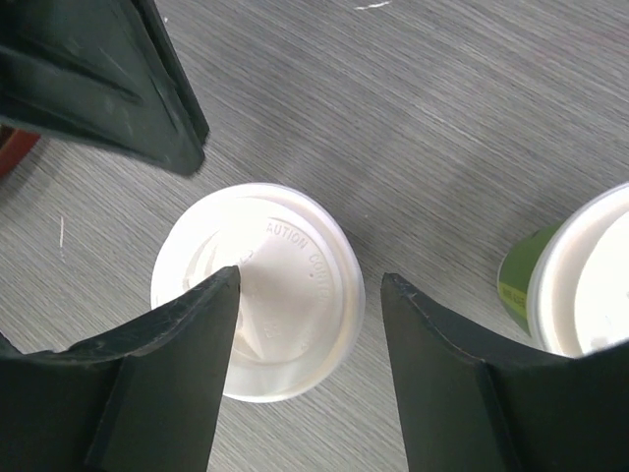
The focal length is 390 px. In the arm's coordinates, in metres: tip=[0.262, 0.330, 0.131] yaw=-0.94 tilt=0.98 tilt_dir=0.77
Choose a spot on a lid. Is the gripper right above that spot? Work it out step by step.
Lid: at (302, 290)
Where the gripper would land: (308, 282)
Gap right in the image ≈ -0.002 m
Gap up in the image ≈ -0.003 m
Image right, in the arm's axes = (cos(yaw), sin(yaw)) = (cos(-0.94), sin(-0.94)) = (0.590, -0.808)
Image up, in the arm's axes = (-sin(yaw), cos(yaw)) = (0.808, 0.590)
Move = gap right * image right + gap up * image up = -0.002 * (0.590, -0.808) + (-0.003) * (0.808, 0.590) = (-0.004, 0.000) m
Target = tip + move = (0.262, 0.330) + (-0.004, 0.000) = (0.258, 0.330) m
Length of the move = sqrt((-0.004)^2 + 0.000^2) = 0.004 m
Lined up (within 0.02 m)? 0.004 < 0.02, so yes
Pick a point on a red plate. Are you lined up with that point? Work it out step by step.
Red plate: at (16, 143)
Where the gripper would land: (308, 282)
Gap right in the image ≈ -0.254 m
Gap up in the image ≈ 0.102 m
Image right, in the arm's axes = (cos(yaw), sin(yaw)) = (cos(-0.94), sin(-0.94)) = (0.590, -0.808)
Image up, in the arm's axes = (-sin(yaw), cos(yaw)) = (0.808, 0.590)
Move = gap right * image right + gap up * image up = -0.254 * (0.590, -0.808) + 0.102 * (0.808, 0.590) = (-0.067, 0.265) m
Target = tip + move = (0.262, 0.330) + (-0.067, 0.265) = (0.195, 0.595) m
Length of the move = sqrt((-0.067)^2 + 0.265^2) = 0.273 m
Lined up (within 0.02 m)? 0.273 >= 0.02, so no
